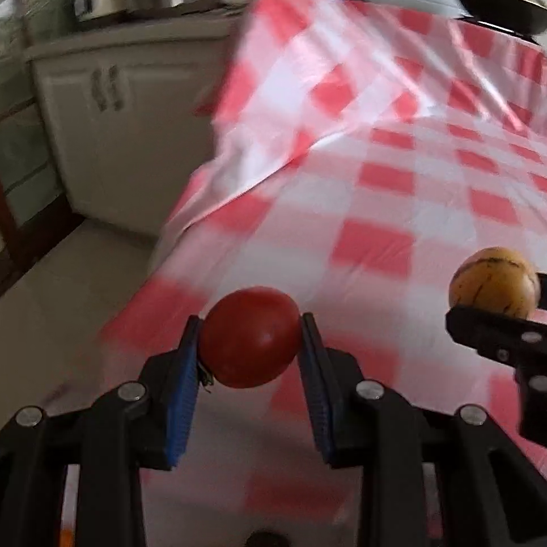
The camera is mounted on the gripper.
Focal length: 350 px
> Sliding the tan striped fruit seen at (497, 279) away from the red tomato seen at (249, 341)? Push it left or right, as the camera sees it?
right
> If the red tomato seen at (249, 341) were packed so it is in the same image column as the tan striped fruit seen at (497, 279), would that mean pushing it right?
yes
